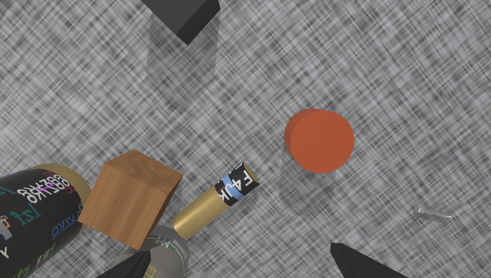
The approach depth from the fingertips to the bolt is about 0.11 m.
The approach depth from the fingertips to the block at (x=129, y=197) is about 0.08 m.
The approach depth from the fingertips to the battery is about 0.10 m.
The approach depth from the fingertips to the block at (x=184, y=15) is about 0.09 m.
